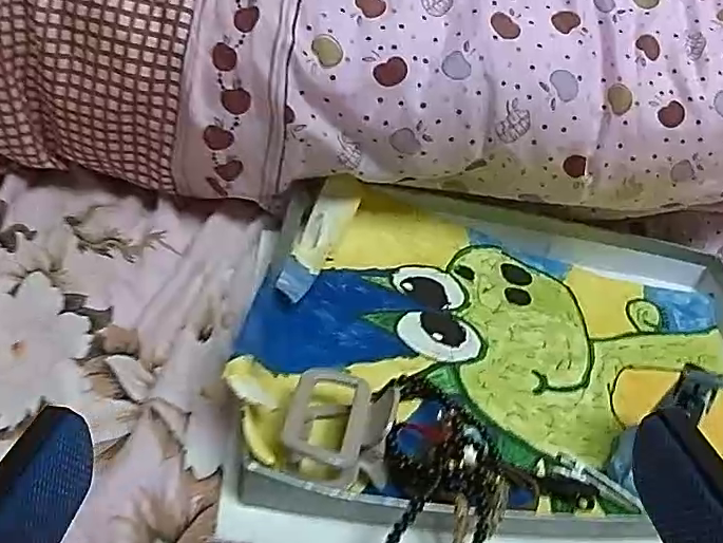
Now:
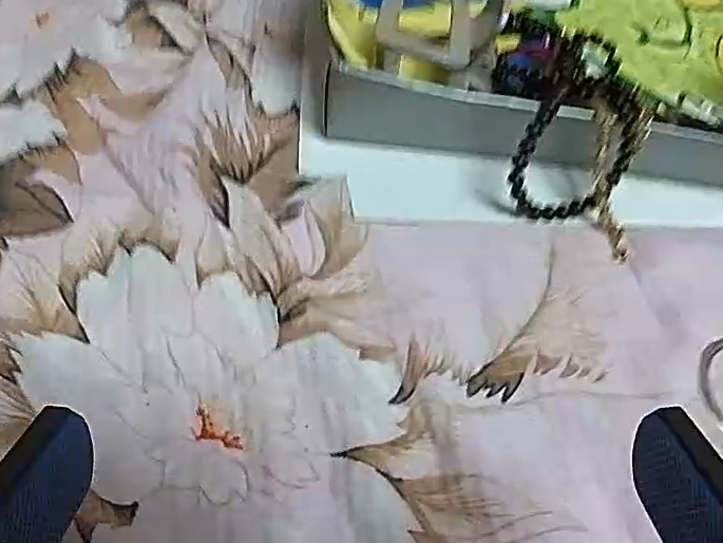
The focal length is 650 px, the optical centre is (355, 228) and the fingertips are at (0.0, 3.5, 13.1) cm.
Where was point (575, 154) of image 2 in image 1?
[446, 524]
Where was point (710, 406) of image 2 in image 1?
out of view
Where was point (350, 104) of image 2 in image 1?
[259, 487]
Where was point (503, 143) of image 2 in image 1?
[383, 520]
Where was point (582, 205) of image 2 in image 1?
out of view
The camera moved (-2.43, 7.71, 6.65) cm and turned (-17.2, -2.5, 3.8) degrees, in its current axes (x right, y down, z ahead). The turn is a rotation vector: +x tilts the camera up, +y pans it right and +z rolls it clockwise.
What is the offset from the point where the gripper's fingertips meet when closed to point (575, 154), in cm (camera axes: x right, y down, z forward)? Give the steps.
In image 1: (446, 524)
Lens distortion: too large to triangulate
Depth: about 24.1 cm
Right of the camera: about 8.5 cm
Down from the camera: about -2.9 cm
From the fingertips = (right, down, depth) - fingertips = (8.5, -2.9, 24.1) - (0.0, 3.5, 13.1) = (8.5, -6.4, 11.0) cm
Would closing now pinch that exact spot? no
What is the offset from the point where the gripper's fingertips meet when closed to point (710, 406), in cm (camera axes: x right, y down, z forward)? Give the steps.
In image 1: out of view, so can't triangulate
Depth: about 18.3 cm
Right of the camera: about 11.5 cm
Down from the camera: about 5.8 cm
From the fingertips = (right, down, depth) - fingertips = (11.5, 5.8, 18.3) - (0.0, 3.5, 13.1) = (11.5, 2.3, 5.2) cm
Would closing now pinch that exact spot? no
